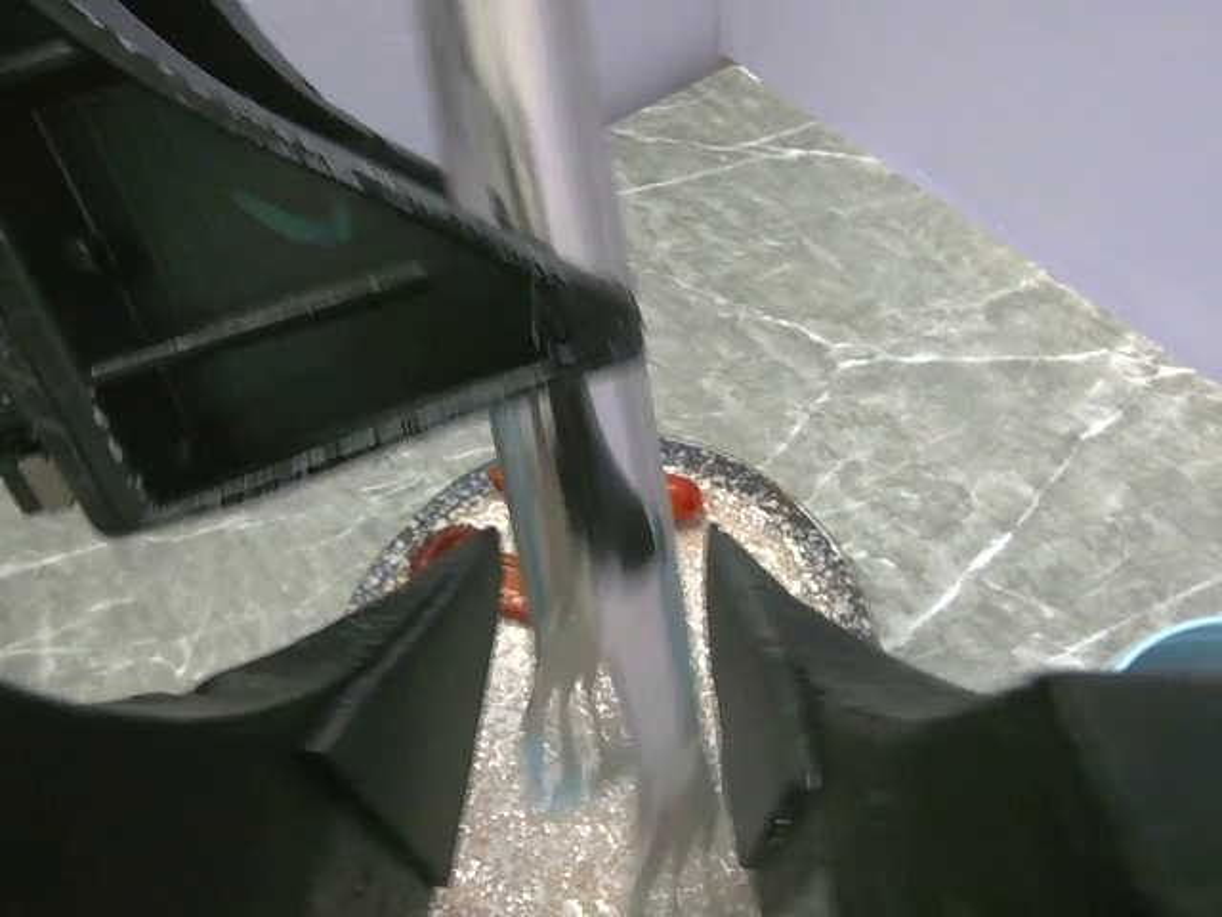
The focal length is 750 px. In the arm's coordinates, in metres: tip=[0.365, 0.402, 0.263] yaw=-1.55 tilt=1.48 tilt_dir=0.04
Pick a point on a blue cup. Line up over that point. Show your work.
Blue cup: pixel (1186, 648)
Spot straight below the gripper: (598, 547)
Gap right in the picture ≈ 0.164 m
Gap up in the picture ≈ 0.013 m (measured in the arm's xy plane; from this camera angle, the point appears below the landing spot)
Picture right, in the arm's axes = (cos(yaw), sin(yaw)) = (cos(-1.55), sin(-1.55)) = (0.021, -1.000)
Picture up, in the arm's axes = (-sin(yaw), cos(yaw)) = (1.000, 0.021)
Move = gap right × picture right + gap up × picture up = 0.164 × (0.021, -1.000) + 0.013 × (1.000, 0.021) = (0.016, -0.164) m
New position = tip + move = (0.365, 0.402) + (0.016, -0.164) = (0.381, 0.238) m
Distance to move = √(0.016² + (-0.164)²) = 0.165 m
Already lined up (within 0.02 m)? 0.165 ≥ 0.02, so no
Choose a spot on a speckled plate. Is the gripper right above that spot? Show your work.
Speckled plate: pixel (524, 864)
Spot straight below the gripper: (598, 547)
Gap right in the picture ≈ -0.071 m
Gap up in the picture ≈ -0.031 m
Picture right, in the arm's axes = (cos(yaw), sin(yaw)) = (cos(-1.55), sin(-1.55)) = (0.021, -1.000)
Picture up, in the arm's axes = (-sin(yaw), cos(yaw)) = (1.000, 0.021)
Move = gap right × picture right + gap up × picture up = -0.071 × (0.021, -1.000) + (-0.031) × (1.000, 0.021) = (-0.032, 0.070) m
New position = tip + move = (0.365, 0.402) + (-0.032, 0.070) = (0.333, 0.472) m
Distance to move = √((-0.032)² + 0.070²) = 0.077 m
Lined up (within 0.02 m)? 0.077 ≥ 0.02, so no
